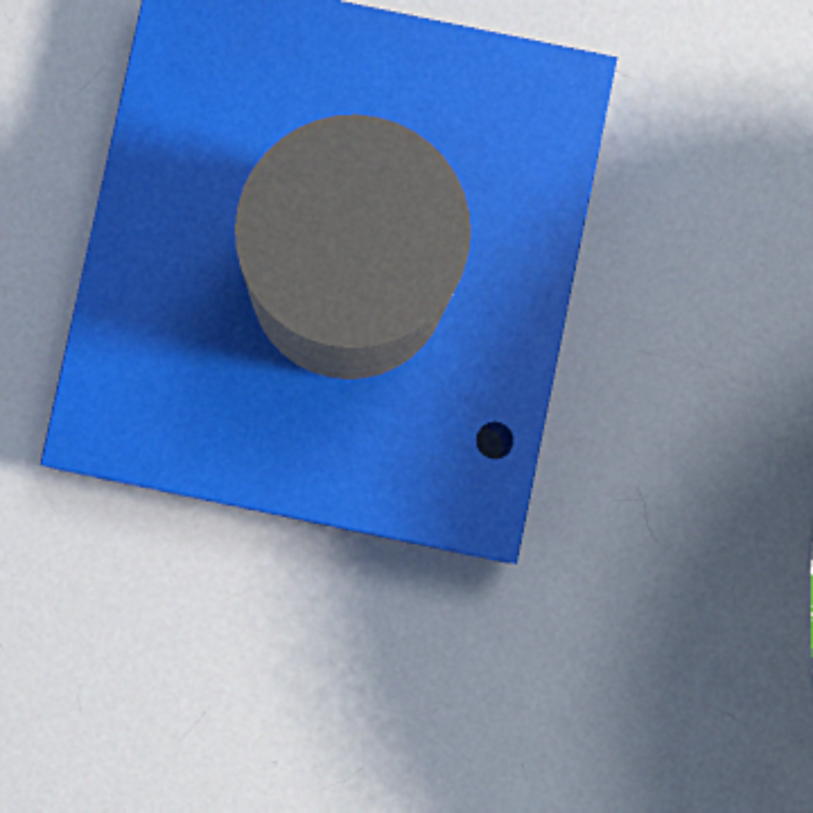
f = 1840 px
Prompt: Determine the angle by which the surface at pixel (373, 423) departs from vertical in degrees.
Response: 90

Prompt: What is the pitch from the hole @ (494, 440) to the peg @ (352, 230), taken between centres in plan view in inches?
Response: 2

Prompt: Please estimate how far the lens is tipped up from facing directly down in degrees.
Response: 5

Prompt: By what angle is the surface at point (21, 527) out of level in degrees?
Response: 0

